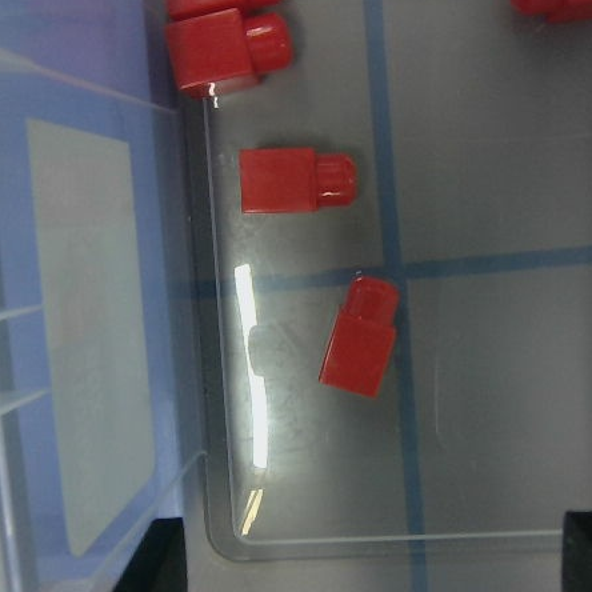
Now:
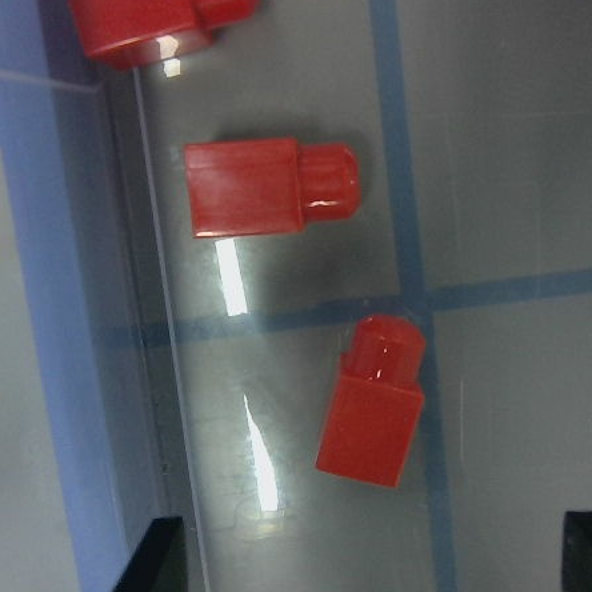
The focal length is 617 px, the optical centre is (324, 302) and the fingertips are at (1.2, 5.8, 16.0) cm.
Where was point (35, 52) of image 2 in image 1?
[143, 85]
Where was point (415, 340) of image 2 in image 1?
[392, 292]
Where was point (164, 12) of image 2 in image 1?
[232, 62]
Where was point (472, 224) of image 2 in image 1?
[436, 216]
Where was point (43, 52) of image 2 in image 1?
[148, 85]
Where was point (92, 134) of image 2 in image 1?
[171, 143]
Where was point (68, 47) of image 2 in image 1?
[163, 83]
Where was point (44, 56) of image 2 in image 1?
[148, 88]
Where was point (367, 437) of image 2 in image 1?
[357, 359]
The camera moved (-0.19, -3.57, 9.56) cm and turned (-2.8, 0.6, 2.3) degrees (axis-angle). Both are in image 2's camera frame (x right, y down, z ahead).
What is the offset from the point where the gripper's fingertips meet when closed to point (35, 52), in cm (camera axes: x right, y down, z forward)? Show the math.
Same point in image 1: (143, 85)
Lens distortion: small
With the camera's turn undone = (143, 85) rotated by (2.8, -0.6, -2.3) degrees = (123, 58)
Parallax in x = 123 - 35 = 88 px
Pixels from centre = 123 - 324 = -201 px
Depth = (focal length * move right - pixels from centre * move ahead) / parallax = (617 * (-0.19) - (-201) * 9.56) / 88 = (-117.23 - (-1921.56)) / 88 = 1804.33 / 88 = 20.5 cm
Right of the camera = (x - centre x) * depth / focal length = (35 - 324) * 20.5 / 617 = -9.6 cm
Down from the camera = (y - centre y) * depth / focal length = (52 - 302) * 20.5 / 617 = -8.3 cm
Offset = (right, down, depth) - fingertips = (-9.6, -8.3, 20.5) - (1.2, 5.8, 16.0) = (-10.8, -14.1, 4.5) cm
Would the fingertips close on that exact spot? no
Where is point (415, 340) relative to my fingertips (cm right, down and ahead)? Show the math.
Same point in image 1: (392, 292)
Lens distortion: small
With the camera's turn undone = (392, 292) rotated by (2.8, -0.6, -2.3) degrees = (385, 259)
Parallax in y = 259 - 340 = -81 px
Pixels from centre = 259 - 302 = -43 px
Depth = (focal length * move down - pixels from centre * move ahead) / parallax = (617 * (-3.57) - (-43) * 9.56) / (-81) = (-2202.69 - (-411.08)) / (-81) = -1791.61 / (-81) = 22.1 cm
Right of the camera = (x - centre x) * depth / focal length = (415 - 324) * 22.1 / 617 = 3.3 cm
Down from the camera = (y - centre y) * depth / focal length = (340 - 302) * 22.1 / 617 = 1.4 cm
Offset = (right, down, depth) - fingertips = (3.3, 1.4, 22.1) - (1.2, 5.8, 16.0) = (2.1, -4.4, 6.1) cm
Would the fingertips close on that exact spot? no
